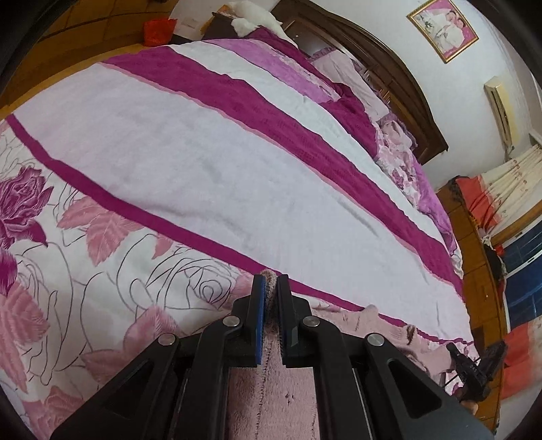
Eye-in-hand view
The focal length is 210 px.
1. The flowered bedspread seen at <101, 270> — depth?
4.2 inches
